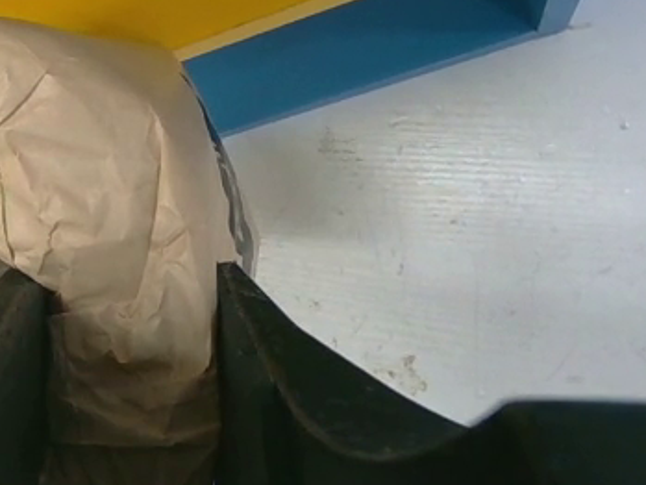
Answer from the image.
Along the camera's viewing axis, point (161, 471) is 12 cm out.
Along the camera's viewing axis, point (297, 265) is 35 cm out.
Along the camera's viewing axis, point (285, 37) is 34 cm out.
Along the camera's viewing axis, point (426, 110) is 34 cm out.
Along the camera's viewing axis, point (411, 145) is 34 cm out.
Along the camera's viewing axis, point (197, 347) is 12 cm out.
